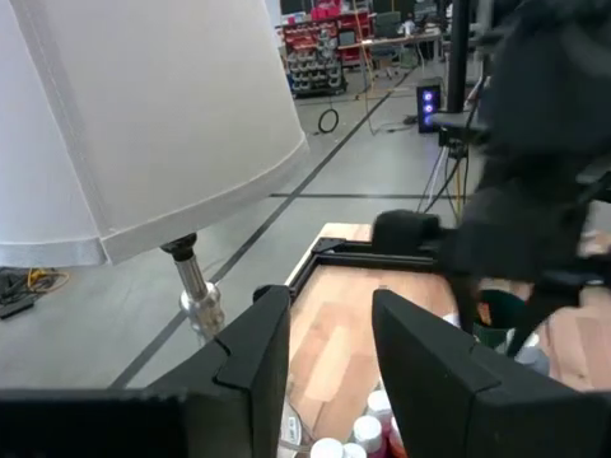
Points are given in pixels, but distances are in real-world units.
The direct distance between the point at [609, 351] and the point at [12, 300] works out to 3.04 m.
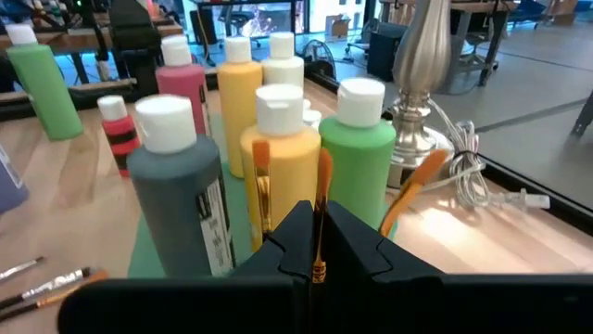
The direct distance between the point at [381, 63] and the point at [422, 240] works out to 3.49 m.
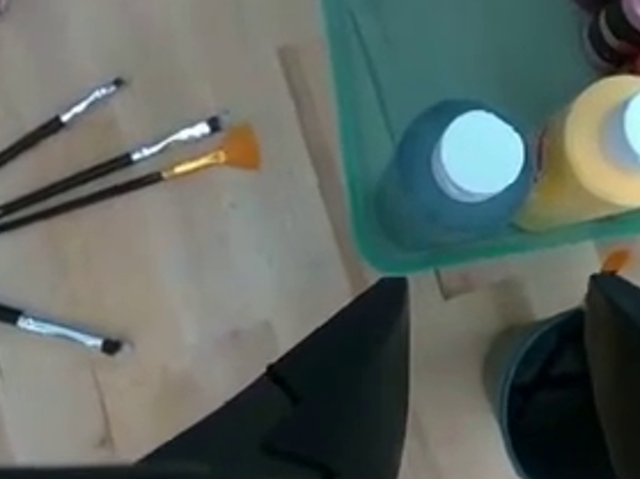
The direct distance between the point at [358, 21] and the point at [285, 324] works out to 0.17 m.
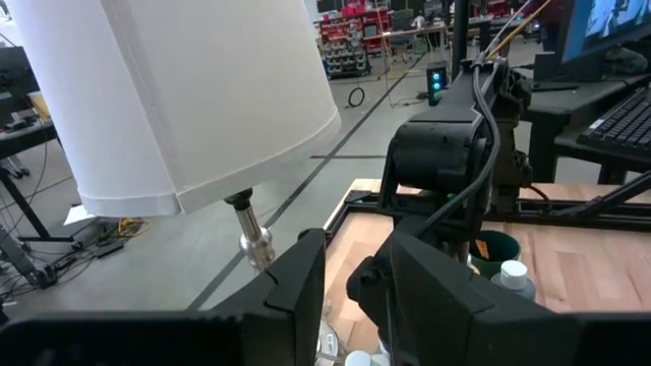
The direct distance between the point at [152, 245] and the point at [424, 146] works out to 2.71 m.
